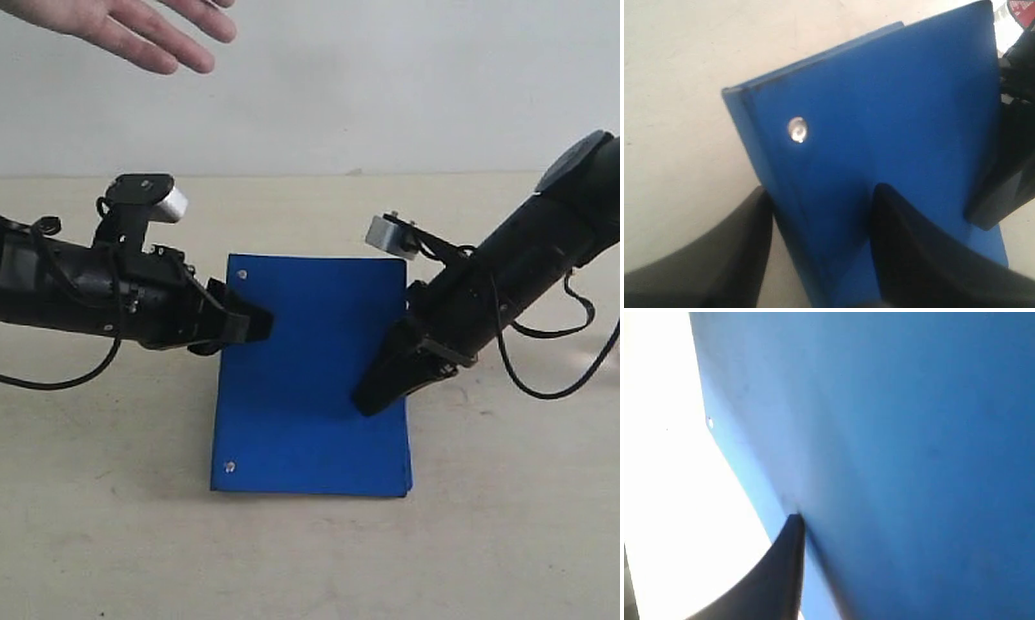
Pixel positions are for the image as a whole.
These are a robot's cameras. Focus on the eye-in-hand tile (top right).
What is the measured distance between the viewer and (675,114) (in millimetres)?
194

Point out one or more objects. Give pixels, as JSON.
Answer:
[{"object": "silver rivet", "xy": [796, 128]}]

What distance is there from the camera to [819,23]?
27.6cm

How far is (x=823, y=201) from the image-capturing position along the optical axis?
114mm

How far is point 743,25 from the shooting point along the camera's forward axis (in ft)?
0.805

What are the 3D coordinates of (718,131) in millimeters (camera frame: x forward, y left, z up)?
(198, 69, 5)

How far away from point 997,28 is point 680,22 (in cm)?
31.7

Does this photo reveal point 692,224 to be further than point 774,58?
No

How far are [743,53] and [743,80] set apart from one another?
2.5 centimetres

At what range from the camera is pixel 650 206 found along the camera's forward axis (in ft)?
0.546

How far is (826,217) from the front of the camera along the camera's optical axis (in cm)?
11.2

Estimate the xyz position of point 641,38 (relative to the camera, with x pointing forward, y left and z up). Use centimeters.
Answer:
(20.9, 12.3, 6.6)

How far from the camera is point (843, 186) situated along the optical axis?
12.1 cm

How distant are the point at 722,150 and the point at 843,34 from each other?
154 millimetres

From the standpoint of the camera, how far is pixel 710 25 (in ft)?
0.768

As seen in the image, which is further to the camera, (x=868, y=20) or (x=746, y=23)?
(x=868, y=20)

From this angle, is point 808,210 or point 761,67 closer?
point 808,210
